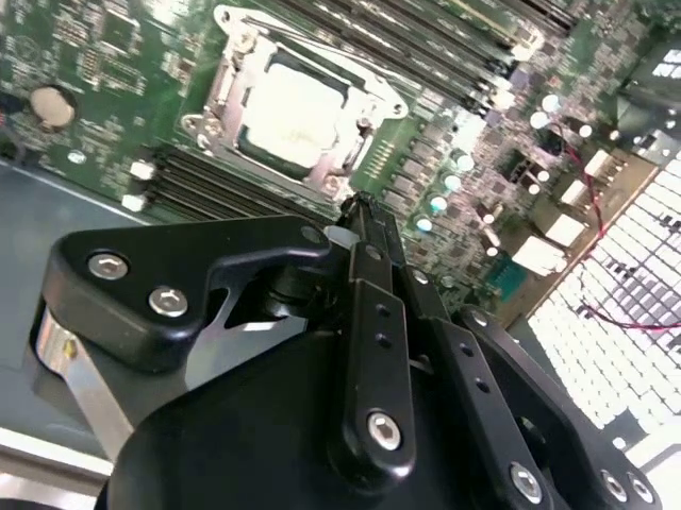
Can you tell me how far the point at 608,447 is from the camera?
9.0 centimetres

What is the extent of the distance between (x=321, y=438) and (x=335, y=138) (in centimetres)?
17.7

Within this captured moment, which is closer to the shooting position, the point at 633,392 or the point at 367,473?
the point at 367,473

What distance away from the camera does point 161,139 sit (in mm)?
229

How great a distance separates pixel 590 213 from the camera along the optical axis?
0.22m

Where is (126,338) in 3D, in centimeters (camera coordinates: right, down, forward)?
(-3.5, 1.4, 6.9)

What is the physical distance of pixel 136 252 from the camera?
0.263ft

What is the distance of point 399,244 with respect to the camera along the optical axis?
0.14 m

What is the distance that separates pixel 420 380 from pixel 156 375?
0.05 m

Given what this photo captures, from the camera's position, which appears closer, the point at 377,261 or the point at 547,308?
the point at 377,261

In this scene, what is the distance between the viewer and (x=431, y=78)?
0.21 m

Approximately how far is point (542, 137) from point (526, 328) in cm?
10.5

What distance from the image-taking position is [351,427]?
0.206ft

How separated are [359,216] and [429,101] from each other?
98 millimetres

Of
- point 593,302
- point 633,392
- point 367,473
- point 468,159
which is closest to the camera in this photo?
point 367,473

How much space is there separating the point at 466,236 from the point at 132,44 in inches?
8.19

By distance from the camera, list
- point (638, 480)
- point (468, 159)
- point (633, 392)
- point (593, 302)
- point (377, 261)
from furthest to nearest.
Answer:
point (468, 159), point (593, 302), point (633, 392), point (377, 261), point (638, 480)

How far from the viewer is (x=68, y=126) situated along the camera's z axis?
226 mm

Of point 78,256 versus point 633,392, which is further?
point 633,392

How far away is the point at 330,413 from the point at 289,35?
0.18m

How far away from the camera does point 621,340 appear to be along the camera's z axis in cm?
17.7

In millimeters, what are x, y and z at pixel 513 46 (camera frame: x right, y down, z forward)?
(79, -94, 191)

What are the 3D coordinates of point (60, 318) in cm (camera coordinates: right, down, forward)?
(-4.8, 1.2, 7.2)
